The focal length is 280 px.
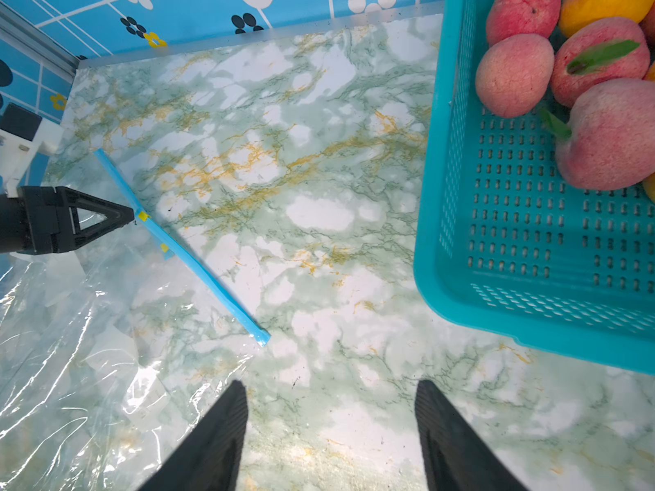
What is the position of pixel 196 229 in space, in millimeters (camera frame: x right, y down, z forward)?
(-179, -21, 371)

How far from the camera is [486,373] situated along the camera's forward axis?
0.840ft

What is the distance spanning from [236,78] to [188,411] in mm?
429

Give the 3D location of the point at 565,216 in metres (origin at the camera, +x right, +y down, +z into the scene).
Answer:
(0.224, -0.025, 0.262)

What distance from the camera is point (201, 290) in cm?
35.1

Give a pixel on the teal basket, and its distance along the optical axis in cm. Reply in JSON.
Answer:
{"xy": [510, 254], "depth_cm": 26.7}

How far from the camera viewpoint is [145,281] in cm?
37.5

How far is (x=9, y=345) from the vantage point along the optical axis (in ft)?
1.364

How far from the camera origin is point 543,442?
236mm

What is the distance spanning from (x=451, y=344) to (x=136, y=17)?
635mm

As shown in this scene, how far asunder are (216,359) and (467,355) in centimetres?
27.3

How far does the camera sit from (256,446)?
0.295m

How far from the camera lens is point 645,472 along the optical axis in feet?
0.713

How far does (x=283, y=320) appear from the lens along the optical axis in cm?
31.4

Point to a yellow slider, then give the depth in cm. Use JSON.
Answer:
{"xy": [143, 216], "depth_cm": 38.8}

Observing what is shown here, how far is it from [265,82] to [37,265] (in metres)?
0.456

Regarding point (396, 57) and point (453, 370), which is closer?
point (453, 370)

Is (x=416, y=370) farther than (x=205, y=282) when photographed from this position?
No

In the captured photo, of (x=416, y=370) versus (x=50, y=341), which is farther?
(x=50, y=341)
